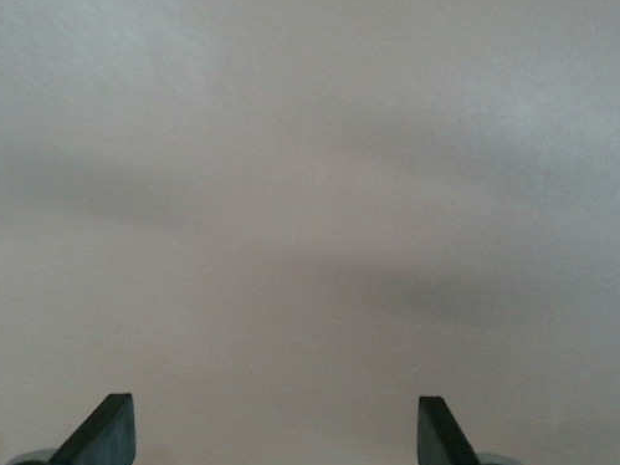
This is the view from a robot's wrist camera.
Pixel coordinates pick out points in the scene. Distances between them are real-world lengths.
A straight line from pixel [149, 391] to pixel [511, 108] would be 0.334 m long.
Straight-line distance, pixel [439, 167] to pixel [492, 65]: 0.072 m.
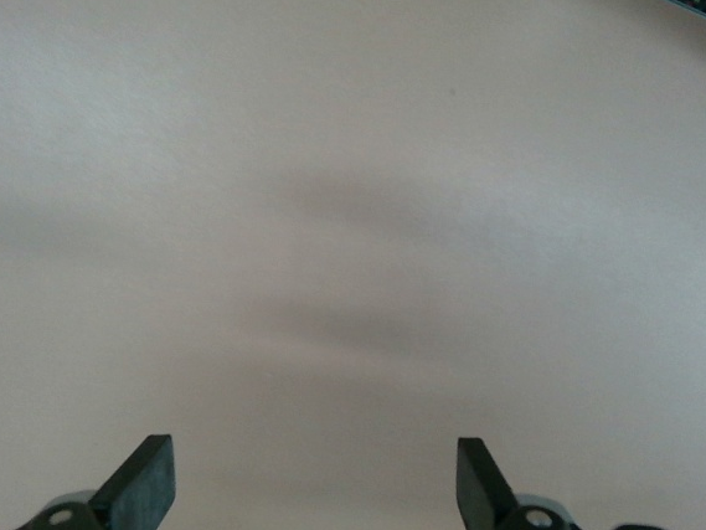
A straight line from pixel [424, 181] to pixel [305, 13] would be 0.147 m long.
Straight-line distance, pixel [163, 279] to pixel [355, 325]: 0.154 m.
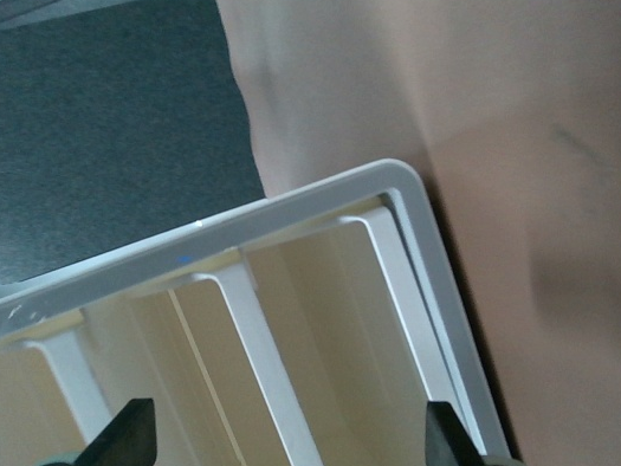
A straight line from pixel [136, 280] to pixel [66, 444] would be 0.122 m long.
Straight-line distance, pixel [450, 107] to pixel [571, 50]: 0.057 m.
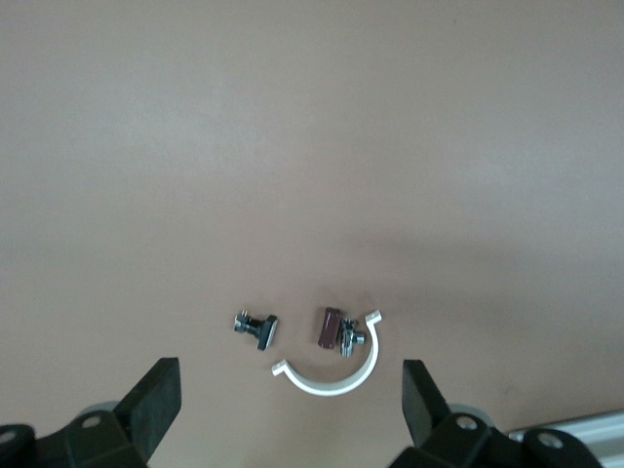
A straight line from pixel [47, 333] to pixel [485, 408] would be 0.750 m long.
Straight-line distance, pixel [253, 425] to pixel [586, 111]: 0.740 m.
